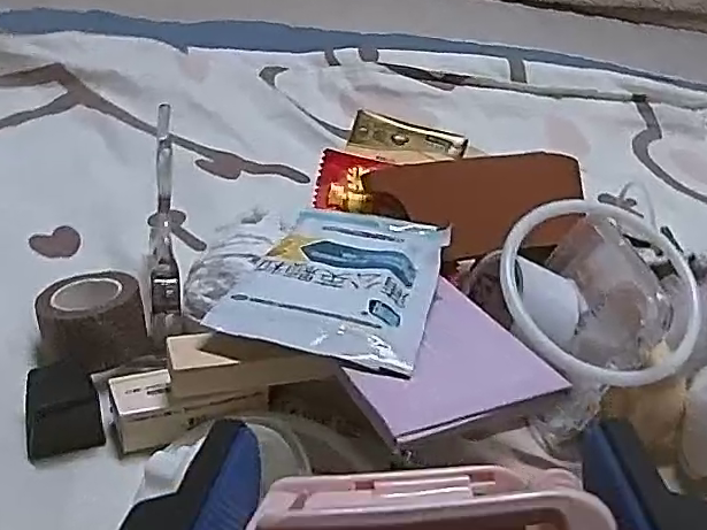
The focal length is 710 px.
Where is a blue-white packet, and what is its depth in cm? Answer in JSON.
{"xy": [348, 284], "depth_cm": 23.2}
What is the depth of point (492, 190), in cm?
30.0
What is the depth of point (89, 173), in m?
0.343
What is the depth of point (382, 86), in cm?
45.5
